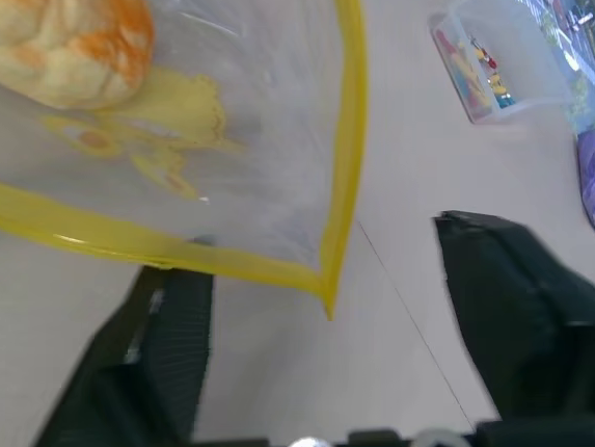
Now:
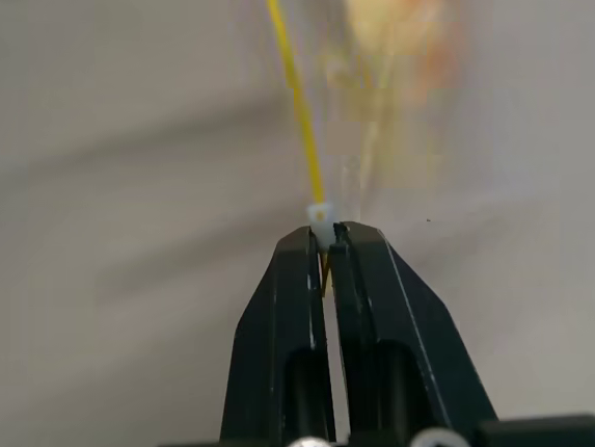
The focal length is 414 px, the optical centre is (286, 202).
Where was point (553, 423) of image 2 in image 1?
on the gripper
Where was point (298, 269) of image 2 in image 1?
on the gripper
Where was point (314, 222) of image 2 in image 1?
moved
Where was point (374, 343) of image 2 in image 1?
on the gripper
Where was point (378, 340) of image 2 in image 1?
on the gripper
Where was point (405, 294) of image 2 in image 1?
on the gripper
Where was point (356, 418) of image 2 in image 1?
on the gripper
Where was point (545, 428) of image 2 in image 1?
on the gripper
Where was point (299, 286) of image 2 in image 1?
on the gripper
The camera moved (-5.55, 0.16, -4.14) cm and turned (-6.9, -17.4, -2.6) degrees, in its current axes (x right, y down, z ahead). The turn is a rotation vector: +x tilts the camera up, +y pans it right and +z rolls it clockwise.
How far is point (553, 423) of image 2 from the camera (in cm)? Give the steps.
In image 1: it moves with the camera, so can't triangulate
Depth by eye ≈ 4.8 cm
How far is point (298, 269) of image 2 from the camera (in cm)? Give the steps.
In image 1: it moves with the camera, so can't triangulate
Depth by eye ≈ 7.8 cm
